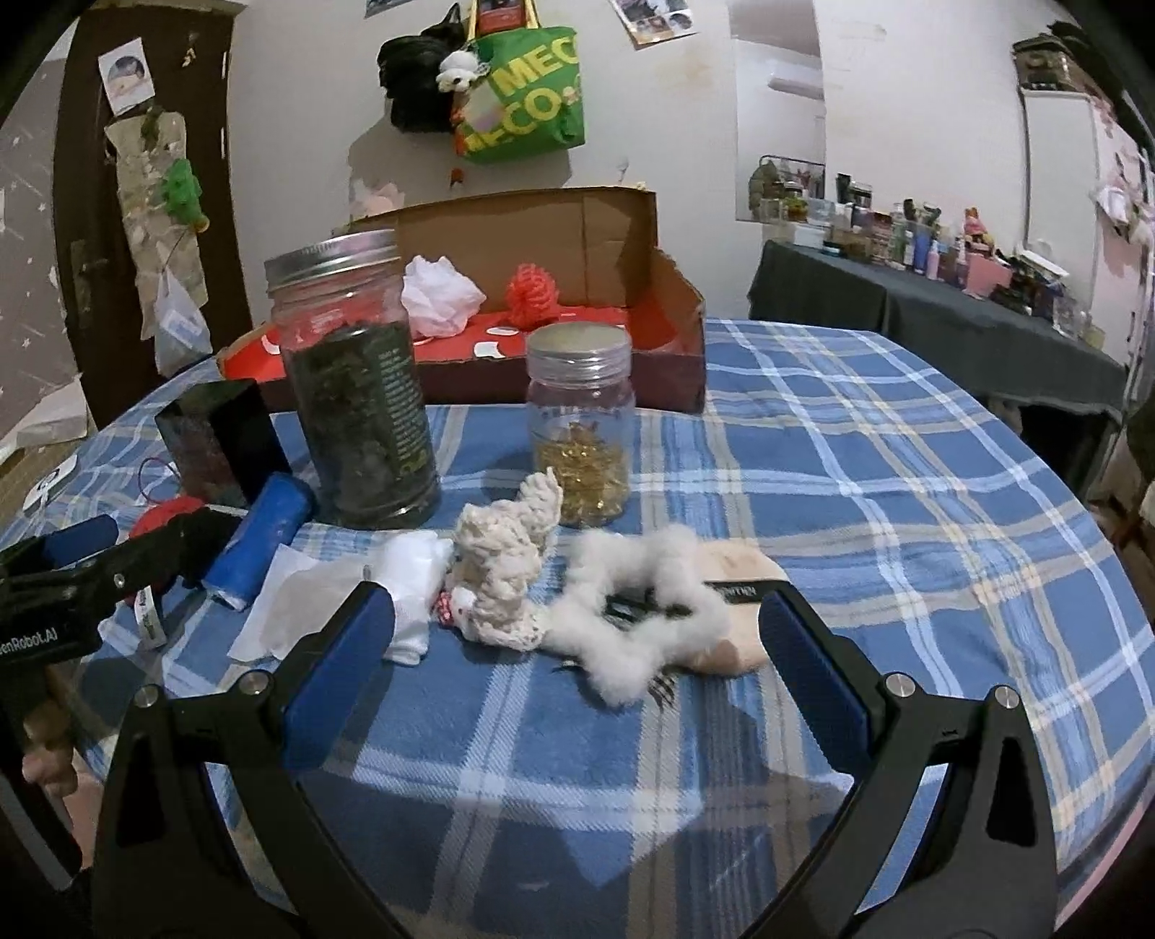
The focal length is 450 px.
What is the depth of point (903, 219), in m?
0.922
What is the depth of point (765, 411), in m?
0.269
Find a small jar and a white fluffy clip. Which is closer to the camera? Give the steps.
Small jar: at (579, 399), depth ~ 16.1 cm
White fluffy clip: at (619, 660), depth ~ 11.9 cm
Comparison: 11.9 < 16.1
Closer to the camera: white fluffy clip
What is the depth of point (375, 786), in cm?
9.3
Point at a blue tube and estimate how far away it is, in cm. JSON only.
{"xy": [286, 503], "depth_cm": 18.2}
